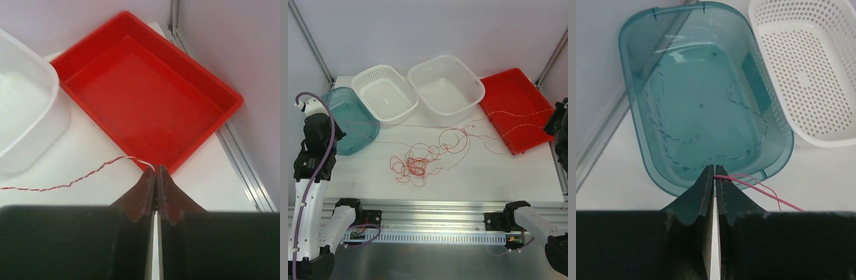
**Question:** I want to know how far the surface at (13, 84) is from the camera. Roughly is fine.
**Answer:** 693 mm

**Question:** Say whether the surface at (59, 107) sits closer to the lens than the red tray @ (144, 99) does. Yes or no?
**Answer:** yes

**Question:** From where this photo was taken, how far away is the surface at (152, 78)? Roughly is fine.
**Answer:** 659 mm

**Question:** Which is further into the scene, the surface at (111, 46) or the surface at (239, 87)?
**Answer:** the surface at (111, 46)

